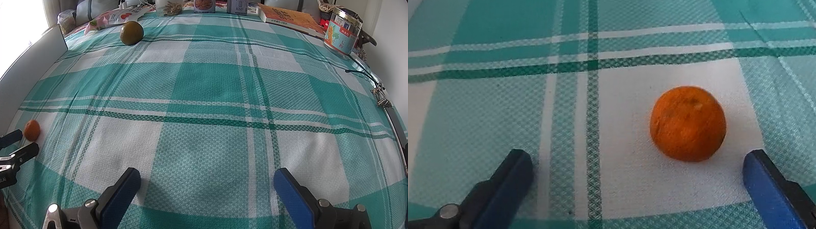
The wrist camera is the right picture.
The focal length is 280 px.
What's the minimum gripper opening that fits around the orange at (687, 124) (cm)? Just the number. Answer: 3.1
Quick check: how far is the checked teal-and-white cloth at (594, 4) from the orange at (687, 124) (cm)? Just the number. Answer: 11.1
Could you figure out which of the orange at (687, 124) and the checked teal-and-white cloth at (594, 4) is farther away? Answer: checked teal-and-white cloth
